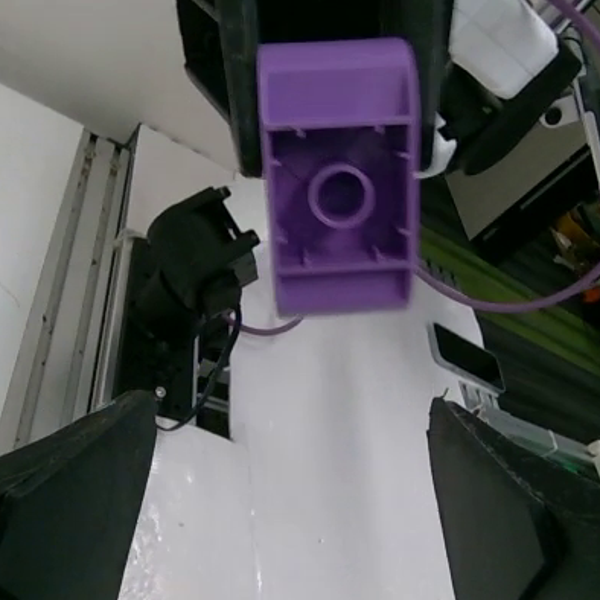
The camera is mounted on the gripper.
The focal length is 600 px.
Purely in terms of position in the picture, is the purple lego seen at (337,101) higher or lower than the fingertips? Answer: Higher
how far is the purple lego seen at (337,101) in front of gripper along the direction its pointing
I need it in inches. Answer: 1.3 inches
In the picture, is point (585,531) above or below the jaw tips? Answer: Below
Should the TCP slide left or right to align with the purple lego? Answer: Right
